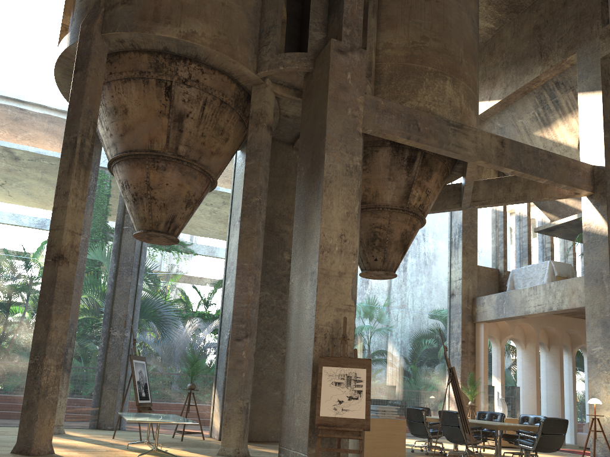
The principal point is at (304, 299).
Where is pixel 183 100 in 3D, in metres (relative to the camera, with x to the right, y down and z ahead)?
(-2.04, -3.34, 8.78)

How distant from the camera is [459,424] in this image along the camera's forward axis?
9.16 m

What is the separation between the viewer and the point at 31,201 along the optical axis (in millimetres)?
46411

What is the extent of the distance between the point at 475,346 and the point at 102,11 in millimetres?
12018

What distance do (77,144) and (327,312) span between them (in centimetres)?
444

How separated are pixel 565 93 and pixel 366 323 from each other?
41780mm

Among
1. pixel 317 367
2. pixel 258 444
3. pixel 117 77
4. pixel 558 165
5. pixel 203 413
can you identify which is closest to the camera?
pixel 317 367

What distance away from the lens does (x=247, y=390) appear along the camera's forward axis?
8.36 m

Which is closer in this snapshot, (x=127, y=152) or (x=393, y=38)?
(x=127, y=152)

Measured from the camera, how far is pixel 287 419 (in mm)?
7814

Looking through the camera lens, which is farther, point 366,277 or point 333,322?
point 366,277

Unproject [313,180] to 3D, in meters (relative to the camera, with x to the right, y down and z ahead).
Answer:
(0.13, -1.84, 8.07)

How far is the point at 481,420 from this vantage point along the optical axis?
1100cm

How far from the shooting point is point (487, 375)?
14.6 meters

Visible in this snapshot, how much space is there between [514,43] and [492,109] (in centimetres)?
174

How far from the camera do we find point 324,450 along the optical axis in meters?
6.51

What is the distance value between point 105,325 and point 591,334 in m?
32.6

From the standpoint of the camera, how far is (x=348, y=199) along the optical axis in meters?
7.83

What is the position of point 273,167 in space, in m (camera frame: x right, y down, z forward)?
(-0.69, -2.86, 11.34)

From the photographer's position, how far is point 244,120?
9774 millimetres

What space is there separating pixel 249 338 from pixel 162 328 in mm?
34647

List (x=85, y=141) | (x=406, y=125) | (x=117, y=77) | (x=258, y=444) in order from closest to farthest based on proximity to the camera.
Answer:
(x=85, y=141) → (x=117, y=77) → (x=406, y=125) → (x=258, y=444)

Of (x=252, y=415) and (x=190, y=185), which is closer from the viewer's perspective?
(x=190, y=185)
